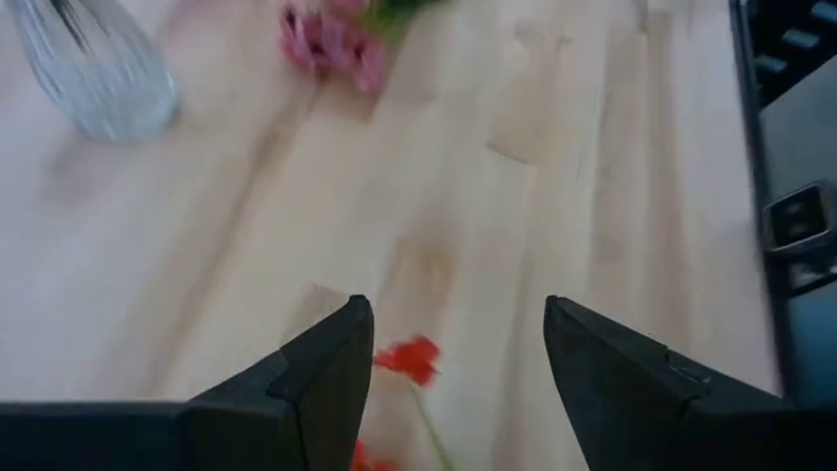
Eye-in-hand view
Question: how much distance between gripper fingers and the red flower @ x=408, y=359
Use cm. Reply in plain English.
Answer: Straight-line range from the fingertips to the red flower @ x=408, y=359: 14.9 cm.

